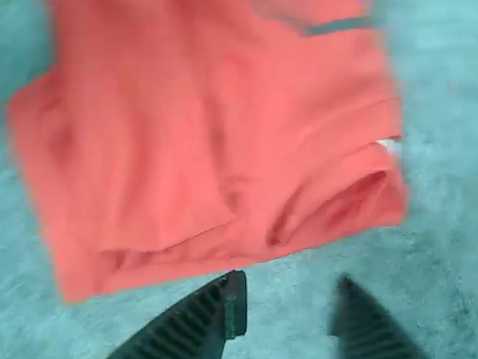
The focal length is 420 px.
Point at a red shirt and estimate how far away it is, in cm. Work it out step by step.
Position in the image: (202, 141)
Edge pixels: (16, 154), (391, 78)
Size in pixels = √((391 − 16)² + (154 − 78)²) = 383 px
True size ≈ 18.6 cm
Distance = focal length × true size / size in pixels = 420 × 18.6 / 383 = 20.4 cm
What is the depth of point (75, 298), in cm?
22.2
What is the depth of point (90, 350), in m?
0.231
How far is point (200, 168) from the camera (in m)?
0.215
